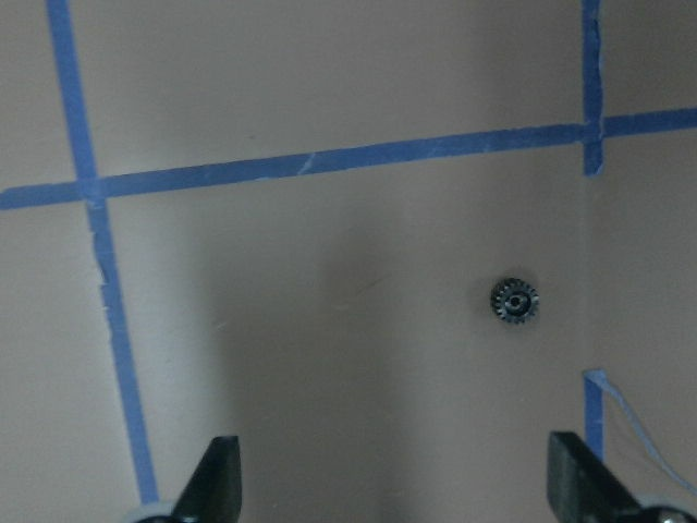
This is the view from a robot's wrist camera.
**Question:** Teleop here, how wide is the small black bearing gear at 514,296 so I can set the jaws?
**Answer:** 1.0 inches

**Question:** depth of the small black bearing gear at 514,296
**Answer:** 10.1 inches

